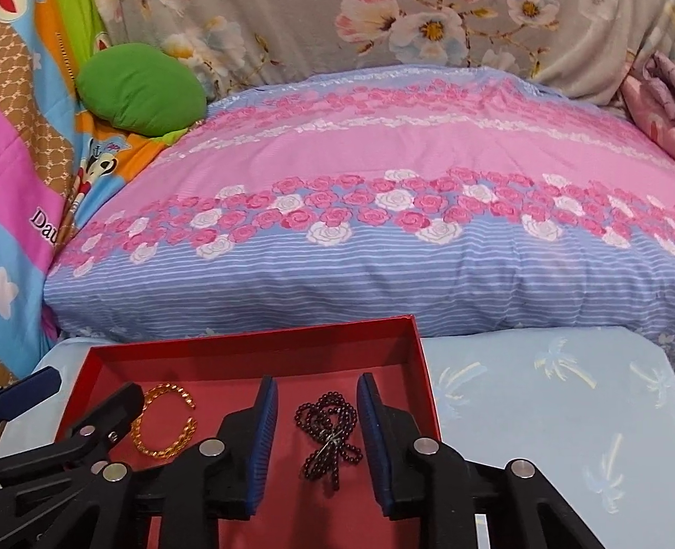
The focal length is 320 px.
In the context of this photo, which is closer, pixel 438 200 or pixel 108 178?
pixel 438 200

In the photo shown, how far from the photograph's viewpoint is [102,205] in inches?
17.28

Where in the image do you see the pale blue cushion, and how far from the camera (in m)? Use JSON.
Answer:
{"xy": [577, 425], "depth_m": 0.150}

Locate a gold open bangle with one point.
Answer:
(164, 428)

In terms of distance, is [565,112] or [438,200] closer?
[438,200]

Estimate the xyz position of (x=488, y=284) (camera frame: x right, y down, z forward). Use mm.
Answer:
(114, 5, 228)

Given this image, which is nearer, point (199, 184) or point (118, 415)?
point (118, 415)

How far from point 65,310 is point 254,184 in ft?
0.940

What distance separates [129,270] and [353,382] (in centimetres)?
24.8

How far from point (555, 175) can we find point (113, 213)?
60.5 centimetres

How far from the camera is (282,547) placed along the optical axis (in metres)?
0.128

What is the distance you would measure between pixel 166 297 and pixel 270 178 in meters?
0.187

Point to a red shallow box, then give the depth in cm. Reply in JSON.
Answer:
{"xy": [257, 338], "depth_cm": 18.8}

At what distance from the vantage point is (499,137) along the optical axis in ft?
1.364

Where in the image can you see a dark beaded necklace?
[327, 433]

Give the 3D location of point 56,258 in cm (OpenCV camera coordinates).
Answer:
(-40.3, -3.6, 34.2)

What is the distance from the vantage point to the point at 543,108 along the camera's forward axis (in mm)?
573

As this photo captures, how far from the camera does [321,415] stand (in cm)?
18.3

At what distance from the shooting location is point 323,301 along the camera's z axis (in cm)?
25.1

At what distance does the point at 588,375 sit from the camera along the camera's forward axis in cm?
17.3

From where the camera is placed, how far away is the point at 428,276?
9.26 inches
